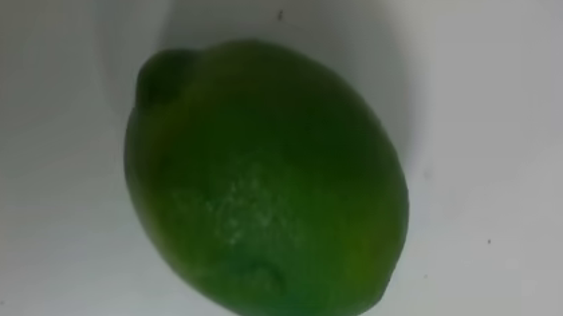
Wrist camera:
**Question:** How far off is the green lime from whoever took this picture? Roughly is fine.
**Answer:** 6 in

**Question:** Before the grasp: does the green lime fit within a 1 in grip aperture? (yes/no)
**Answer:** no

